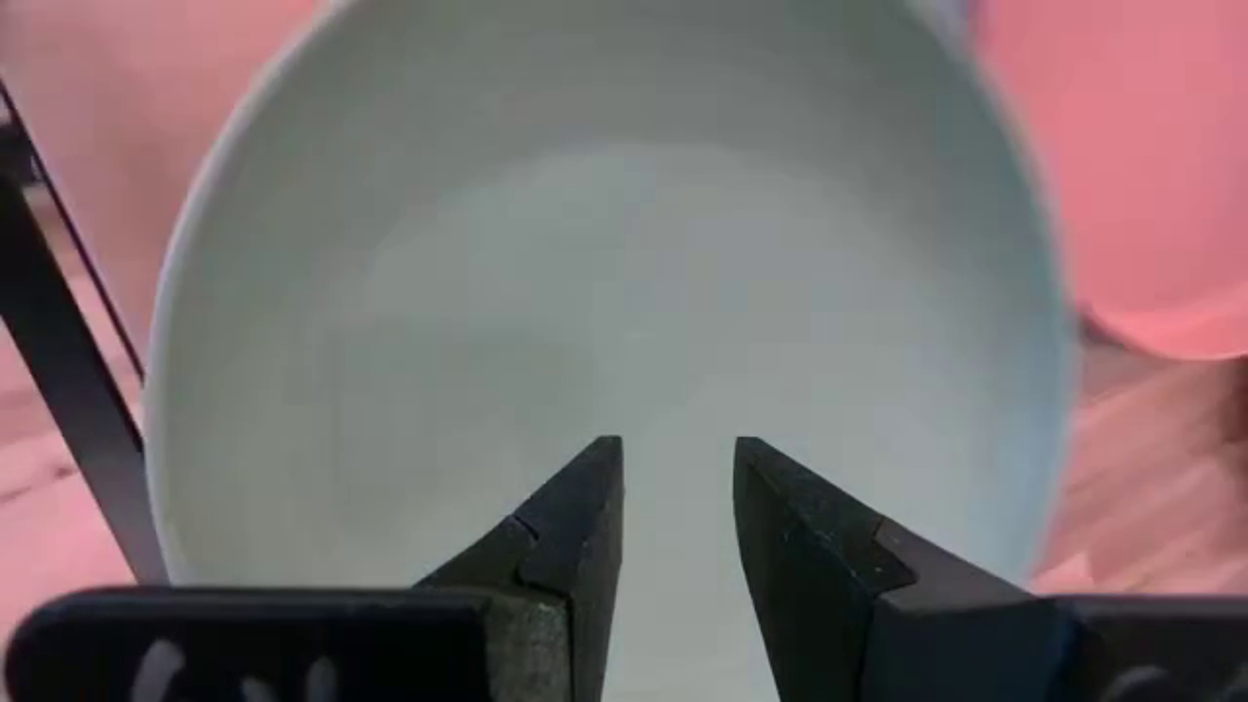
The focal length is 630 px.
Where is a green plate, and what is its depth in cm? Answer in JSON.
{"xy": [584, 293], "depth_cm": 14.9}
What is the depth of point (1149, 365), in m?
0.441
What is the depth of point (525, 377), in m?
0.147
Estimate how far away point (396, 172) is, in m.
0.123
